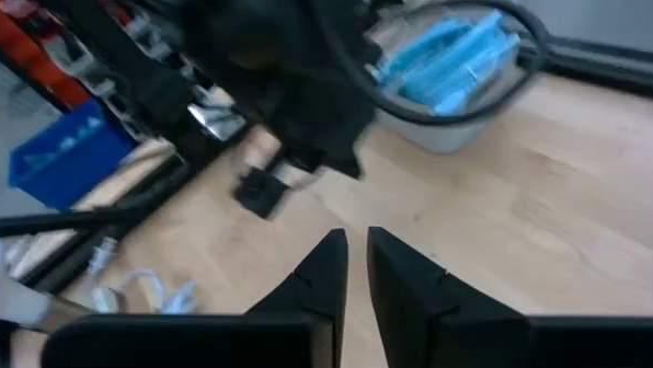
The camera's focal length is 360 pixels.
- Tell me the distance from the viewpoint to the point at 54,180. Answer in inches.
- It's about 71.8 in away.
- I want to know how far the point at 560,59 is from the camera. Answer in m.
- 0.419 m from the camera.
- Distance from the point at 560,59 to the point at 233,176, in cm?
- Straight line: 44.8 cm.
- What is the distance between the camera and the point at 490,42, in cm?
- The camera is 33.5 cm from the point at 490,42.
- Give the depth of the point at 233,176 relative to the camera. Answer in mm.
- The depth is 518 mm.
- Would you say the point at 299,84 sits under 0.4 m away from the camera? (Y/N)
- Y.
